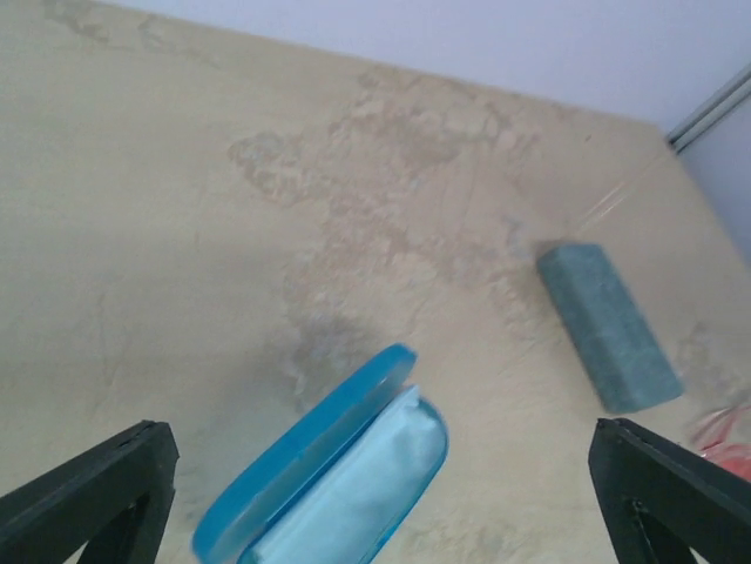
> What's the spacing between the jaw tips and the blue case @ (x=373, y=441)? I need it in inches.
8.6
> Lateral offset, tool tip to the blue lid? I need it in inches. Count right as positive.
-2.3
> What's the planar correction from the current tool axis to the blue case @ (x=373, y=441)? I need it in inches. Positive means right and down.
[-0.2, 6.0]
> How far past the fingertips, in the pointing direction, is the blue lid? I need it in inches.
2.9
